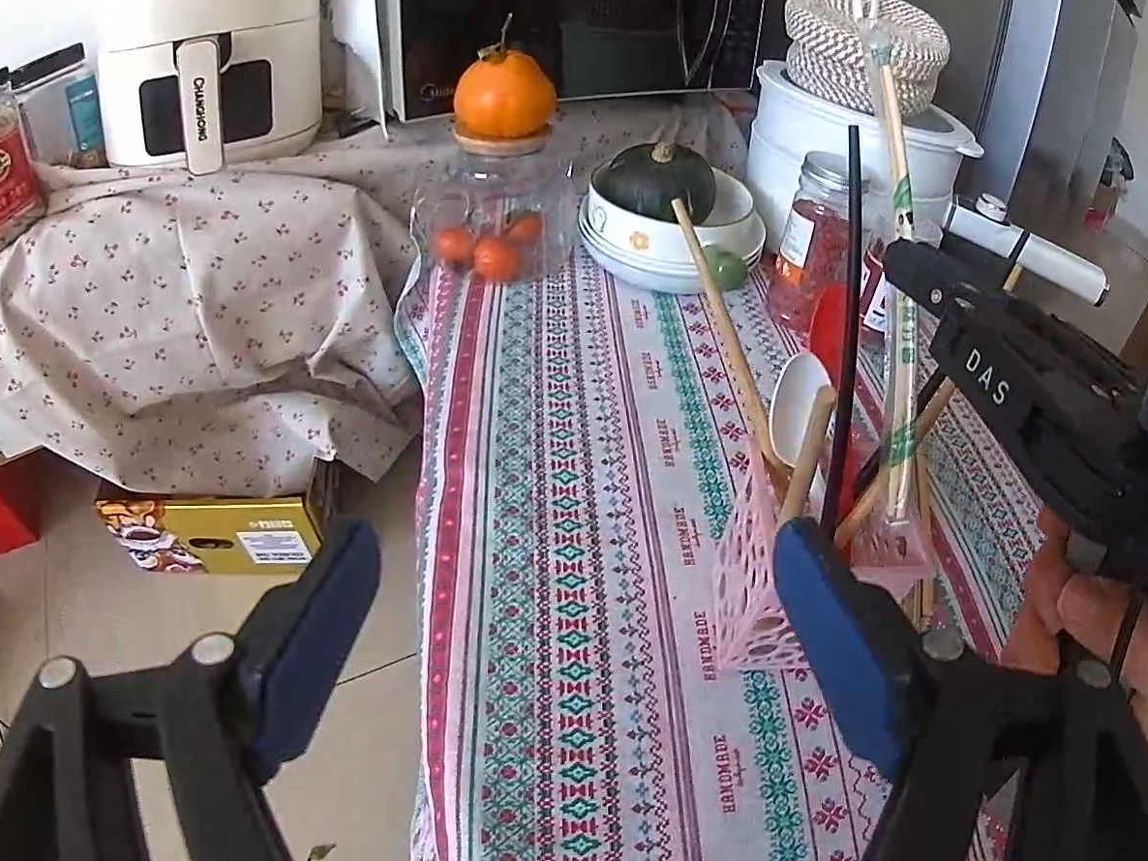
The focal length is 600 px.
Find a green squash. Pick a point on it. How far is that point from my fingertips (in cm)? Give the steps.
Where the fingertips would meet: pixel (573, 526), depth ≈ 13.1 cm
Green squash: pixel (664, 189), depth ≈ 47.5 cm
Forward = object depth - fingertip depth = 47.5 - 13.1 = 34.4 cm
Right of the fingertips ≈ 7.5 cm
Down from the fingertips ≈ -18.6 cm
Distance = sqrt(forward^2 + right^2 + down^2) = sqrt(34.4^2 + 7.5^2 + (-18.6)^2) = 39.8 cm
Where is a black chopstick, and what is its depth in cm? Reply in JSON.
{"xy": [848, 343], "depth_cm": 23.5}
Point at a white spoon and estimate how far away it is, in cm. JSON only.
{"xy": [800, 397], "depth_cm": 23.9}
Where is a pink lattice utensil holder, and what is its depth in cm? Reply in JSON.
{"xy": [751, 595], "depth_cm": 22.9}
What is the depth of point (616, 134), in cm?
65.4
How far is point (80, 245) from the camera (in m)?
0.390
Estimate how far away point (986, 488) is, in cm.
36.1
